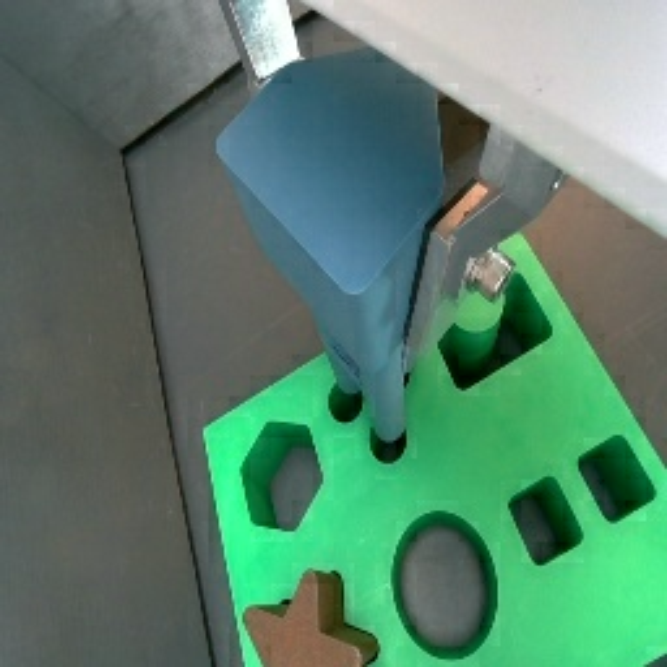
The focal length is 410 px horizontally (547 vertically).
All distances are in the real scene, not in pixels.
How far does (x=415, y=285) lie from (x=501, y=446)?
0.130 m

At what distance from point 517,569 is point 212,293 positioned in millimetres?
286

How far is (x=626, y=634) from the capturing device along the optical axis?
186 millimetres

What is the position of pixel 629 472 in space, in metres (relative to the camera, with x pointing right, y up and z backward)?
(0.165, -0.056, -0.219)

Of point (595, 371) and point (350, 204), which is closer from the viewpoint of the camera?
point (350, 204)

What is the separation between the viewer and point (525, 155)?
3.65 inches

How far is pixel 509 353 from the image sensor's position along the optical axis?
0.935 feet

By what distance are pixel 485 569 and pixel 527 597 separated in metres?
0.043

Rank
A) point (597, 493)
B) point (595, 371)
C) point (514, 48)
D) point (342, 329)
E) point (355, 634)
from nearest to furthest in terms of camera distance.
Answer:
1. point (514, 48)
2. point (342, 329)
3. point (355, 634)
4. point (595, 371)
5. point (597, 493)

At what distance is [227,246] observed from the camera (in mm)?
386

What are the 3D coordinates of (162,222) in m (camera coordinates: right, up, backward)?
(-0.167, 0.088, -0.417)

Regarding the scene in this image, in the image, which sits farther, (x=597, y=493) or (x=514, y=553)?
(x=597, y=493)

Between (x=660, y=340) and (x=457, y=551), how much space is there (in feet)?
0.564

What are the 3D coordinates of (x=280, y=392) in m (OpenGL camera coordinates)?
(-0.030, -0.027, -0.268)

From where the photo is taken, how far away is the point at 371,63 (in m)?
0.132

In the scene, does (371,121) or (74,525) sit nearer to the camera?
(371,121)

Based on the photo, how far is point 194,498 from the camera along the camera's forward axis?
312 mm

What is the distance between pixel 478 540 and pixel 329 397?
10.6cm

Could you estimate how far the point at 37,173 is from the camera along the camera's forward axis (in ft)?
1.242

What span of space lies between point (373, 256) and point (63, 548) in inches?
10.00

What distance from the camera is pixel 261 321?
349mm

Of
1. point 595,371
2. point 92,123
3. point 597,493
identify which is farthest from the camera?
point 92,123

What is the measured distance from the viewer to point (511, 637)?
0.196 metres
